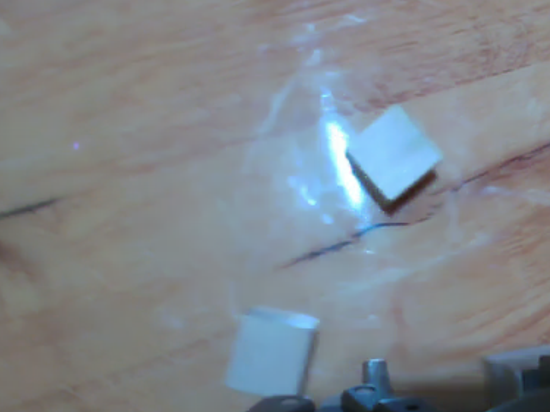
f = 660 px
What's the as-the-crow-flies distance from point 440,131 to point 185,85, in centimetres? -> 12.0 centimetres
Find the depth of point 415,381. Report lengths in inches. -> 11.4 inches
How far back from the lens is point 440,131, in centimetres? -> 30.0 centimetres
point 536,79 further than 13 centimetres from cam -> yep
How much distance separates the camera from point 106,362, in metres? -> 0.306 metres
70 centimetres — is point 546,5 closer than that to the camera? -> yep
